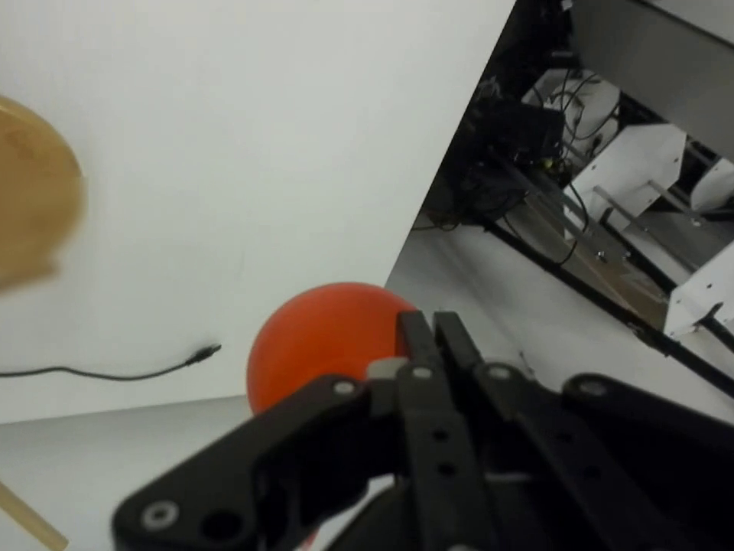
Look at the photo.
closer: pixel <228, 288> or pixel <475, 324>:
Pixel <228, 288>
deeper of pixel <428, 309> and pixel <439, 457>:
Pixel <428, 309>
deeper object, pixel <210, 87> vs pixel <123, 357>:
Pixel <123, 357>
